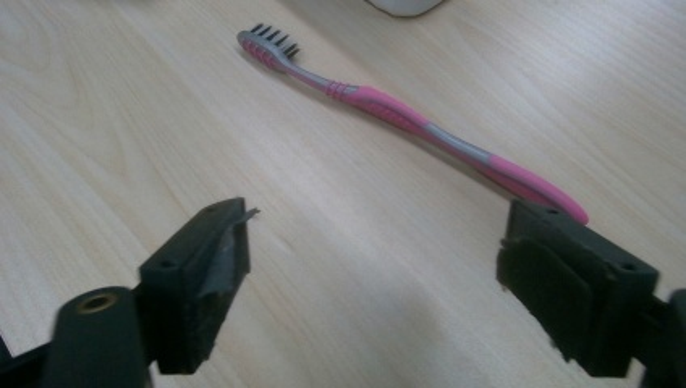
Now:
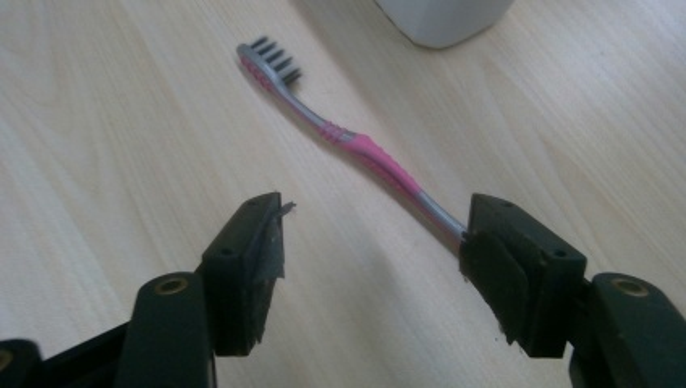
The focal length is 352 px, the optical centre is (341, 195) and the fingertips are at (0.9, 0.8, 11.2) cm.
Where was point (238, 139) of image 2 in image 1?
[251, 111]
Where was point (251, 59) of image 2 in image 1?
[252, 40]
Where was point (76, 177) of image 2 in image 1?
[103, 163]
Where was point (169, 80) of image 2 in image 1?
[178, 72]
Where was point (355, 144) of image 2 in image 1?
[359, 94]
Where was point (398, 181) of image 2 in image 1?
[406, 118]
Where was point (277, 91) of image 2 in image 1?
[280, 63]
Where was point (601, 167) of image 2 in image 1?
[598, 99]
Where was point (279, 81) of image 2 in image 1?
[281, 54]
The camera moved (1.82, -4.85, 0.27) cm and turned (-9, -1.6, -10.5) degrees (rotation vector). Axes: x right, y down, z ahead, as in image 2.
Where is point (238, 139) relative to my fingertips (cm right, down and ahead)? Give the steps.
Same point in image 1: (251, 111)
Lens distortion: small
With the camera's turn undone = (251, 111) rotated by (9, 1.6, 10.5) degrees = (279, 36)
Parallax in y = 36 - 139 = -103 px
Pixels from centre = 36 - 195 = -159 px
Depth = (focal length * move down - pixels from centre * move ahead) / parallax = (352 * (-4.85) - (-159) * 0.27) / (-103) = (-1707.2 - (-42.93)) / (-103) = -1664.27 / (-103) = 16.2 cm
Right of the camera = (x - centre x) * depth / focal length = (238 - 341) * 16.2 / 352 = -4.7 cm
Down from the camera = (y - centre y) * depth / focal length = (139 - 195) * 16.2 / 352 = -2.6 cm
From the fingertips = (right, down, depth) - fingertips = (-4.7, -2.6, 16.2) - (0.9, 0.8, 11.2) = (-5.6, -3.4, 5.0) cm
Is that point where the fingertips would close? no
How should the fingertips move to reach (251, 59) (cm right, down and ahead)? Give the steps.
Same point in image 1: (252, 40)
Lens distortion: small
With the camera's turn undone = (252, 40) rotated by (9, 1.6, 10.5) degrees = (292, -45)
Parallax in y = -45 - 59 = -104 px
Pixels from centre = -45 - 195 = -240 px
Depth = (focal length * move down - pixels from centre * move ahead) / parallax = (352 * (-4.85) - (-240) * 0.27) / (-104) = (-1707.2 - (-64.8)) / (-104) = -1642.4 / (-104) = 15.8 cm
Right of the camera = (x - centre x) * depth / focal length = (251 - 341) * 15.8 / 352 = -4.0 cm
Down from the camera = (y - centre y) * depth / focal length = (59 - 195) * 15.8 / 352 = -6.1 cm
From the fingertips = (right, down, depth) - fingertips = (-4.0, -6.1, 15.8) - (0.9, 0.8, 11.2) = (-4.9, -6.9, 4.6) cm
Is that point where the fingertips would close? no
